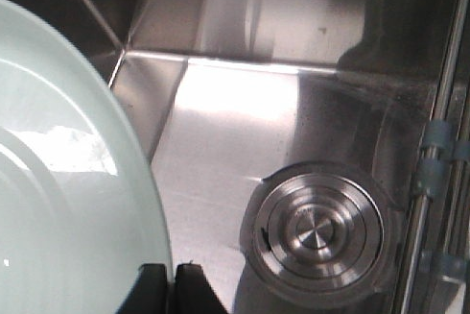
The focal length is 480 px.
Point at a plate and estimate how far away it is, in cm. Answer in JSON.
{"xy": [15, 219], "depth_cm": 16.2}
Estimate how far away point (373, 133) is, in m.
0.456
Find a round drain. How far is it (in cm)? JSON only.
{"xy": [320, 235], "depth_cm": 44.5}
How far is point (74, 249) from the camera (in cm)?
15.5
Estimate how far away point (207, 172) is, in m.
0.508
